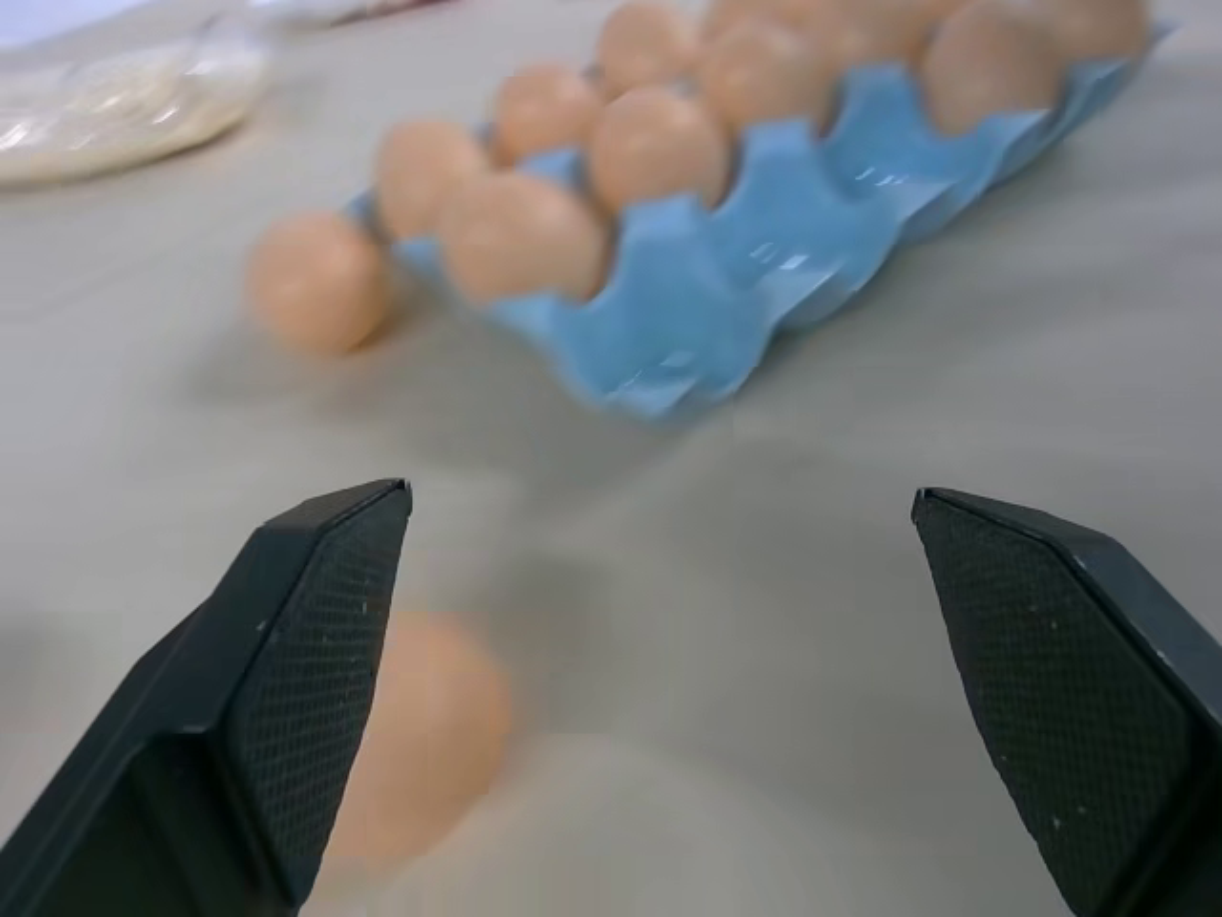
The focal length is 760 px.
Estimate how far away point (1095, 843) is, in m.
0.066
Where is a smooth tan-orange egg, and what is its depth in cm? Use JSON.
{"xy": [426, 157], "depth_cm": 19.7}
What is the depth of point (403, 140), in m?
0.199
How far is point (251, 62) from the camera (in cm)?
34.4
